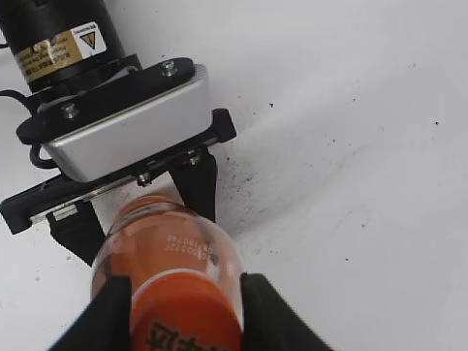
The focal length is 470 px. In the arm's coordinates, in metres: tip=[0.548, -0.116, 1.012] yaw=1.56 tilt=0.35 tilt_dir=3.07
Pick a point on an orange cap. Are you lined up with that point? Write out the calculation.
Orange cap: pixel (186, 348)
Going straight down, the gripper lands at: (187, 314)
Offset right in the image ≈ 0.000 m
Offset up in the image ≈ -0.005 m
Image right, in the arm's axes = (cos(yaw), sin(yaw)) = (cos(1.56), sin(1.56)) = (0.011, 1.000)
Image up, in the arm's axes = (-sin(yaw), cos(yaw)) = (-1.000, 0.011)
Move = offset right · image right + offset up · image up = 0.000 · (0.011, 1.000) + (-0.005) · (-1.000, 0.011) = (0.005, 0.000) m
Goal = tip + move = (0.548, -0.116) + (0.005, 0.000) = (0.553, -0.116) m
Distance to move = √(0.005² + 0.000²) = 0.005 m
Lined up (within 0.02 m)? 0.005 < 0.02, so yes
